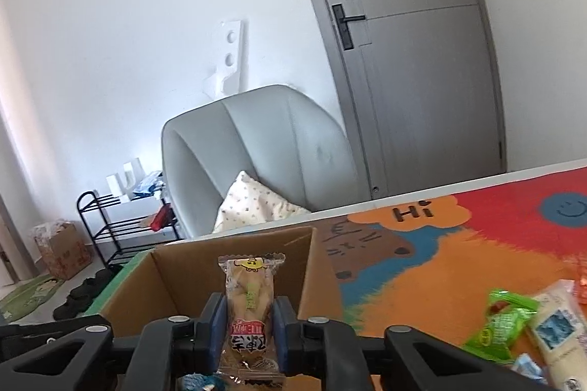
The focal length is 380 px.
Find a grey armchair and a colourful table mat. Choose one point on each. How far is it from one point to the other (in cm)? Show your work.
Grey armchair: at (267, 151), depth: about 95.9 cm
Colourful table mat: at (439, 262), depth: about 35.6 cm
Gap in the image plane: about 25.6 cm
Depth gap = 95.9 - 35.6 = 60.3 cm
Distance = sqrt(gap in the image plane^2 + depth gap^2) = sqrt(25.6^2 + 60.3^2) = 65.5 cm
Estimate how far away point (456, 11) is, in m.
1.474
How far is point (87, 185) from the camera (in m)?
2.350
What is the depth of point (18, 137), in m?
2.312
